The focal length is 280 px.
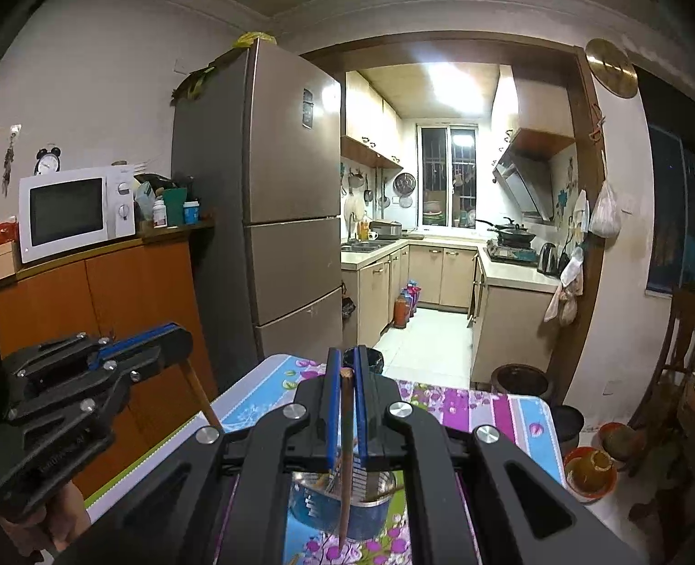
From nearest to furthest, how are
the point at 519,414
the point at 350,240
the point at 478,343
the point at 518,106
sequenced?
the point at 519,414 < the point at 518,106 < the point at 478,343 < the point at 350,240

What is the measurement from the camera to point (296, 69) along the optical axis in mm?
845

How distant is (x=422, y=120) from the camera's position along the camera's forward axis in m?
3.014

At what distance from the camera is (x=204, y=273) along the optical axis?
3.378 feet

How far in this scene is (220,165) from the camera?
0.864m

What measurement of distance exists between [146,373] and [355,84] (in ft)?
7.673

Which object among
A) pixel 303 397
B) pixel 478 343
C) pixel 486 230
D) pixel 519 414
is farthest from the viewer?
pixel 486 230

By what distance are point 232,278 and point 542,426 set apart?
1031 millimetres

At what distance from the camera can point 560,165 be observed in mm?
1372

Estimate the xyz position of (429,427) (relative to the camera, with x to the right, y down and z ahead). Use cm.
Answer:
(2.3, 4.1, 6.9)

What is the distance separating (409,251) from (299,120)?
2312mm

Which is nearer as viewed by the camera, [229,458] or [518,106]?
[229,458]

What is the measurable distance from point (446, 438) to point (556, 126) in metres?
1.765

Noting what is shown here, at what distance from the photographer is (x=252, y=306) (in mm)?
921

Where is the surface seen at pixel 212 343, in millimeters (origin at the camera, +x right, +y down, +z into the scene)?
(-595, 267, 1110)

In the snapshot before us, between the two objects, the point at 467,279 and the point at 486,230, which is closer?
the point at 467,279

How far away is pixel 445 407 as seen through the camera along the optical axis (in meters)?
0.558

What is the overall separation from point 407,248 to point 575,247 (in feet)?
6.522

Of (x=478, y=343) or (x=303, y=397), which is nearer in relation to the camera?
(x=303, y=397)

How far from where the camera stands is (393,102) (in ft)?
8.301

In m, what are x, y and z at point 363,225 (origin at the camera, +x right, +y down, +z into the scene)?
(0.168, -0.612, 2.955)

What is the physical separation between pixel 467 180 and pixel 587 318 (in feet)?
8.515

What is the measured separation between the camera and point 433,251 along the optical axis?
2.952m
